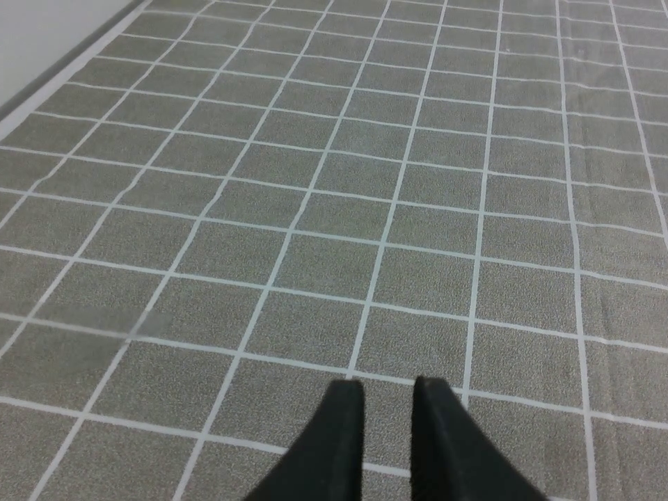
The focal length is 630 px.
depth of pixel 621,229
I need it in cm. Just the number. 33.8
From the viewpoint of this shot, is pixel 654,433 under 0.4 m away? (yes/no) Yes
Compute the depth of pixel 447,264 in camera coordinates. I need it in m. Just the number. 0.319
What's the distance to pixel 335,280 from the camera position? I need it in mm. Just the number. 311
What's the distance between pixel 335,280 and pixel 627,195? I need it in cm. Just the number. 18.4
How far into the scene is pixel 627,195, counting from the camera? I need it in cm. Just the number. 36.1
